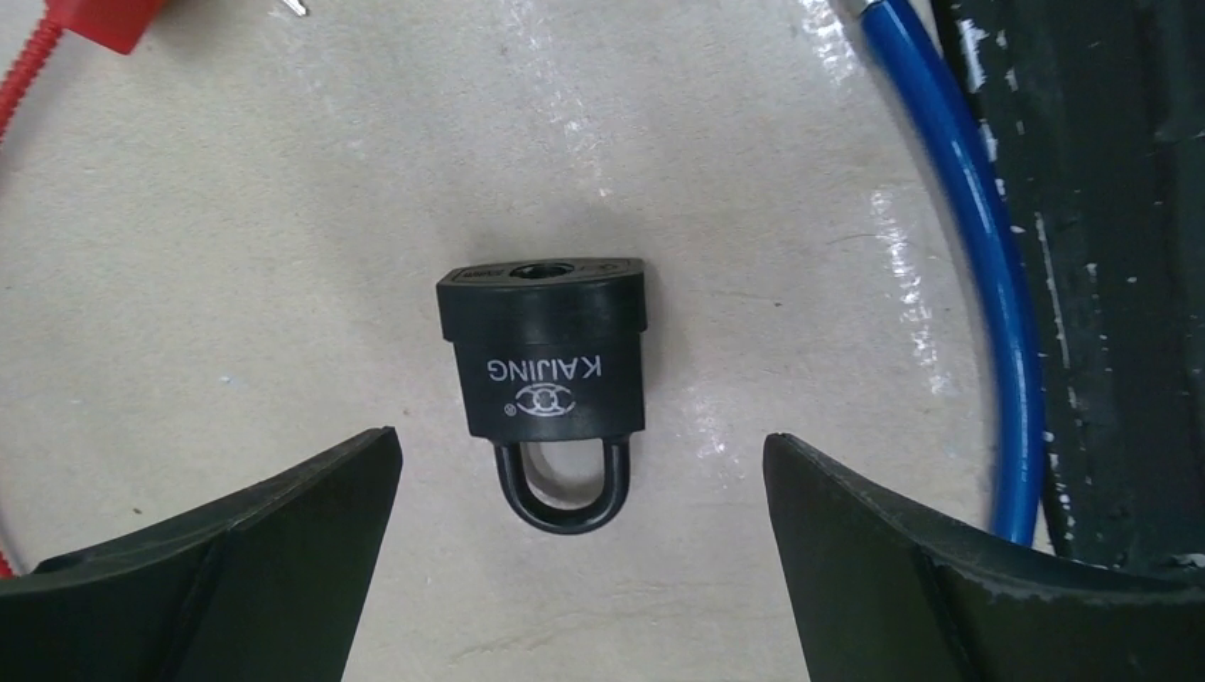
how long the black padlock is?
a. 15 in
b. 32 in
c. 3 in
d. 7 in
c
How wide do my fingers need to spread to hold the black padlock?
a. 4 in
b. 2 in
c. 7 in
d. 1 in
b
